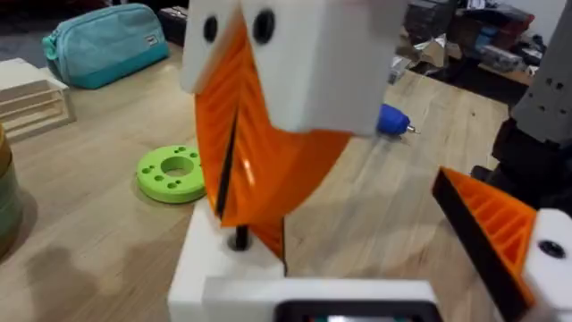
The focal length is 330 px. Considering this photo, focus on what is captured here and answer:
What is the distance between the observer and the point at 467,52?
1.749 metres

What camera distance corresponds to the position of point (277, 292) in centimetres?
10.4

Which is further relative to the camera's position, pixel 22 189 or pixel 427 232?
pixel 427 232

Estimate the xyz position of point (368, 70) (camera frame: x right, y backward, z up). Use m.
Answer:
(0.026, -0.099, 0.029)

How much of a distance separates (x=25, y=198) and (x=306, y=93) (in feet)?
1.211

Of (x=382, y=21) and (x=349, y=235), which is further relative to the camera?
(x=349, y=235)

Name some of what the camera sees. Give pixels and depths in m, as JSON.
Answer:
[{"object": "white holder", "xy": [214, 267], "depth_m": 0.118}]

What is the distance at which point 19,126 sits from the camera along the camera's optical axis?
1.320ft

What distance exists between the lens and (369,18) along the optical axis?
0.311ft

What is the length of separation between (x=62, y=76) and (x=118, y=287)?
0.379 m

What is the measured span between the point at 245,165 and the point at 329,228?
28.4 cm

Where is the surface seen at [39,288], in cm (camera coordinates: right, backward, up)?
(-20.1, -26.8, -10.2)

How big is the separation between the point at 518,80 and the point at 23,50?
7.427ft

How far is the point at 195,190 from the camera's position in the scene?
0.366 m

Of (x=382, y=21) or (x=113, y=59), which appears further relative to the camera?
(x=113, y=59)

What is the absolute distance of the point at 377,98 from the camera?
106mm

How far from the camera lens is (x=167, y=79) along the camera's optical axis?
597 mm

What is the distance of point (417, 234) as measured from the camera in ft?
1.317
